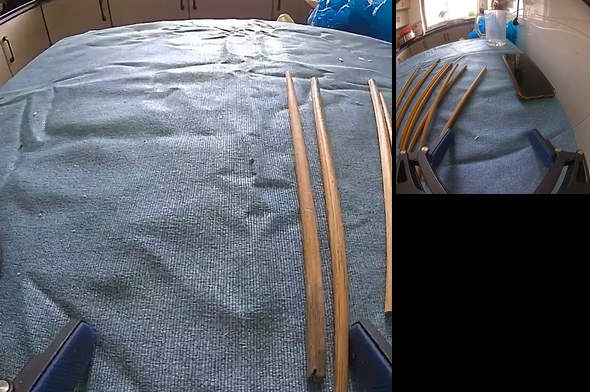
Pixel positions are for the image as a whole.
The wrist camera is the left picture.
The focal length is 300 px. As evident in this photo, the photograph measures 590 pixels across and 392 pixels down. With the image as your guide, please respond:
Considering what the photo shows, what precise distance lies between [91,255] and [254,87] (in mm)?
187

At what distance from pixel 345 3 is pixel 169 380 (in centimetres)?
77.9

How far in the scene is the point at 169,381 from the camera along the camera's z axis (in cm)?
9.6

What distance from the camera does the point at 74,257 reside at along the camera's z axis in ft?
0.447

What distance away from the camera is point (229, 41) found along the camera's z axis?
0.332 metres

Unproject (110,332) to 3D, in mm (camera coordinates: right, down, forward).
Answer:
(-36, 55, 110)

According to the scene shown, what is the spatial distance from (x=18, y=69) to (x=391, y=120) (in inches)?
55.31

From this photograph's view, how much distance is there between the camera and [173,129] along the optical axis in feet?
0.667

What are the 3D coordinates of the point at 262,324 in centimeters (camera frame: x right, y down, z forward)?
(2.6, 5.1, 10.8)

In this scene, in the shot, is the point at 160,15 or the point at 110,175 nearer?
the point at 110,175

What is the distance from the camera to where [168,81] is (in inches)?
10.15

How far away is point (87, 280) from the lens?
12.7cm

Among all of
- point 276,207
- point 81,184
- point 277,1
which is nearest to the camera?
point 276,207

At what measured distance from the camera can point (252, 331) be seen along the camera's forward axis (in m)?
0.107

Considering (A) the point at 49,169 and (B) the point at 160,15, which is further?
(B) the point at 160,15

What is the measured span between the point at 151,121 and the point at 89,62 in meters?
0.181

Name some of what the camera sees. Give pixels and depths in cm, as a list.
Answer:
- blue cloth (151, 202): 15.7 cm

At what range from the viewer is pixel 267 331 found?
0.349 feet
